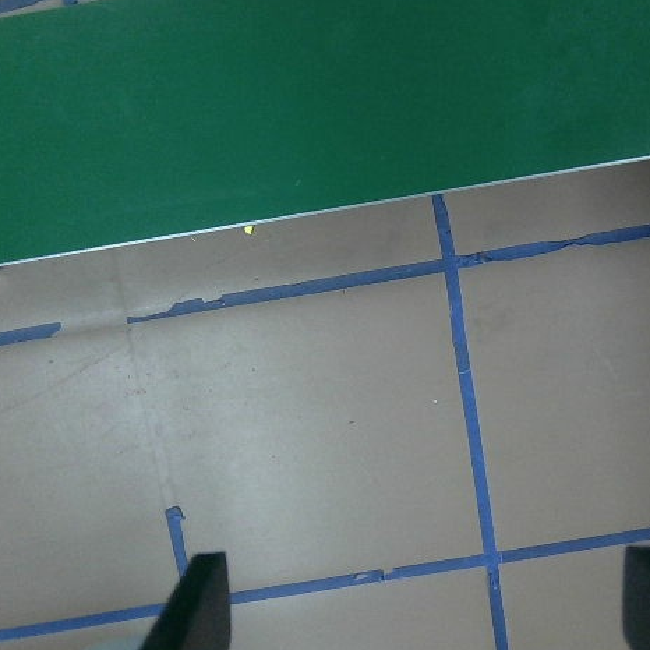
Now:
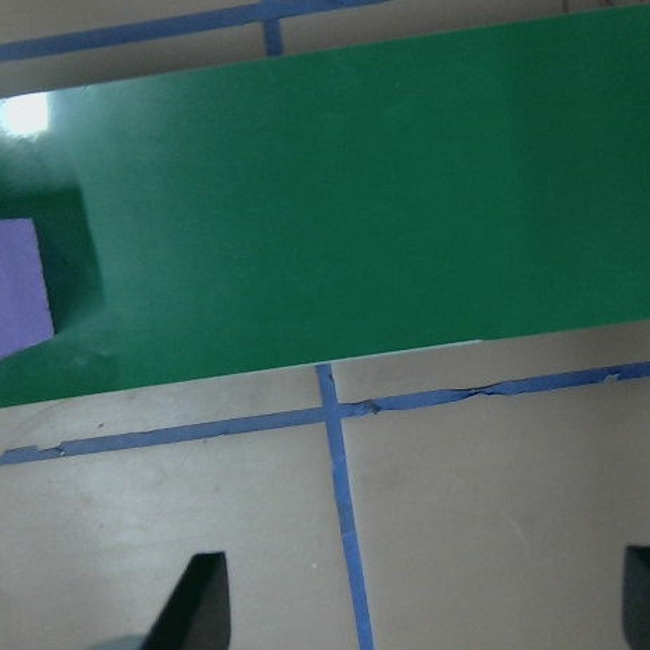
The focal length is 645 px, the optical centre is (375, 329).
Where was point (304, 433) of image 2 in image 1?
[427, 282]
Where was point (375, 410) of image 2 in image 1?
[486, 261]
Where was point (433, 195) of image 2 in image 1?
[549, 48]
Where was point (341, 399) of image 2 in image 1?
[457, 252]
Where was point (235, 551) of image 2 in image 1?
[366, 390]
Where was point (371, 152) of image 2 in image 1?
[501, 15]
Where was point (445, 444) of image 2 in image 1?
[545, 289]
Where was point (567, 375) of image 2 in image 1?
[646, 227]
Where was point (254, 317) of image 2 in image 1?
[409, 148]
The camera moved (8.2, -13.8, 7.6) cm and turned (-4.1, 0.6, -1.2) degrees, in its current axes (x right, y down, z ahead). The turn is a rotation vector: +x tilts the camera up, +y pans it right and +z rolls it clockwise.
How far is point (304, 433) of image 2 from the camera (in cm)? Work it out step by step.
In image 1: (427, 282)
Lens distortion: small
Corrected for the turn = (427, 282) rotated by (4.1, -0.6, 1.2) degrees = (422, 236)
Shift in y = 236 - 433 = -197 px
Pixels from centre = 236 - 329 = -93 px
Depth = (focal length * move down - pixels from centre * move ahead) / shift = (645 * (-13.8) - (-93) * 7.6) / (-197) = (-8901 - (-706.8)) / (-197) = -8194.2 / (-197) = 41.6 cm
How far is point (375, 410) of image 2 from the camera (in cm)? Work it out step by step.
In image 1: (486, 261)
Lens distortion: small
Corrected for the turn = (486, 261) rotated by (4.1, -0.6, 1.2) degrees = (482, 216)
Shift in y = 216 - 410 = -194 px
Pixels from centre = 216 - 329 = -113 px
Depth = (focal length * move down - pixels from centre * move ahead) / shift = (645 * (-13.8) - (-113) * 7.6) / (-194) = (-8901 - (-858.8)) / (-194) = -8042.2 / (-194) = 41.5 cm
